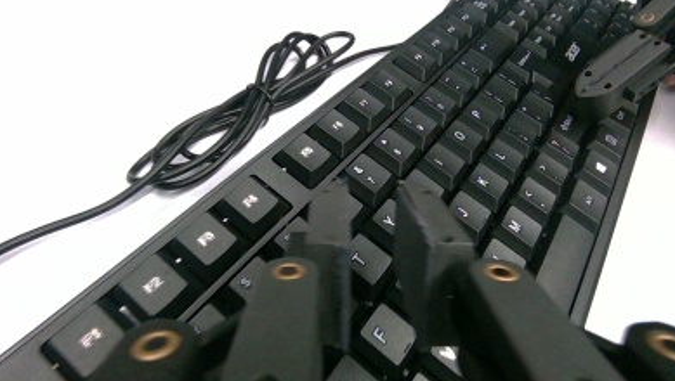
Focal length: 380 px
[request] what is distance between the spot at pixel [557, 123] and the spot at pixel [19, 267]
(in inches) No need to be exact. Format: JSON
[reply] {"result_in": 9}
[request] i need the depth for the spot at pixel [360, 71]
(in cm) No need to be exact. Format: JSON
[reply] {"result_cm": 20}
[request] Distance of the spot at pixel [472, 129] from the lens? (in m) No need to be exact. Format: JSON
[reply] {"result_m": 0.17}
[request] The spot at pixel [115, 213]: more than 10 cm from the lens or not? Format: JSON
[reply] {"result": true}
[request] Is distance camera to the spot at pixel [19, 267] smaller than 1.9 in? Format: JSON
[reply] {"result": false}
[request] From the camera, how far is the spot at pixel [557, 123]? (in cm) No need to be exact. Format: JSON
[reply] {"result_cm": 18}
